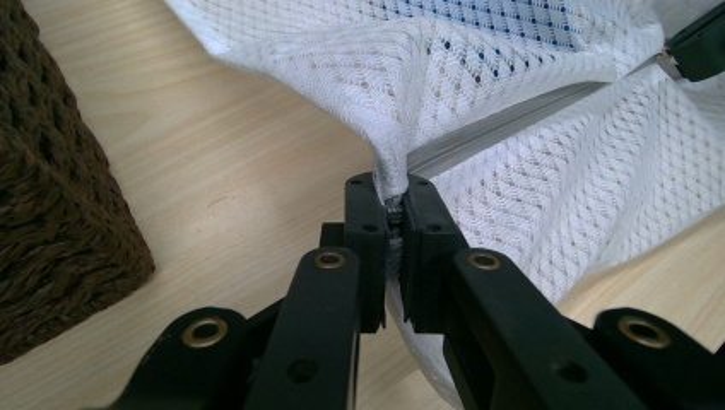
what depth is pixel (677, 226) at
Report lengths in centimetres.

19 centimetres

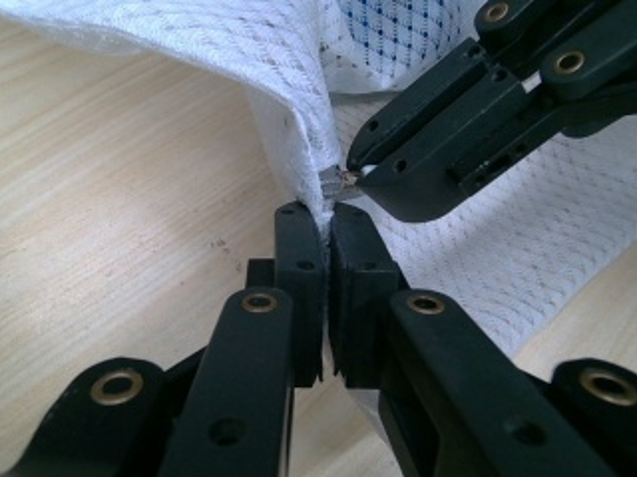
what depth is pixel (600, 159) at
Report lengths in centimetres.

20 centimetres

